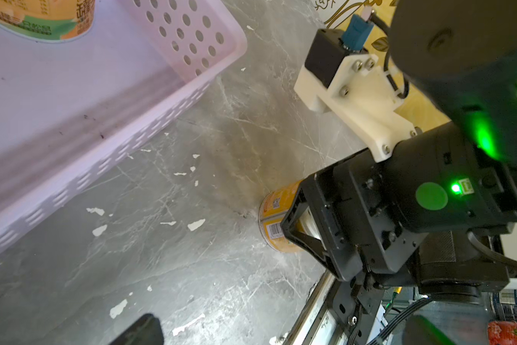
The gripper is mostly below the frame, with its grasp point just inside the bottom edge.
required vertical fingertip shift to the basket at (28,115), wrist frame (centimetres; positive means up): 4.8
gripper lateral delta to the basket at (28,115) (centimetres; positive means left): 17.4
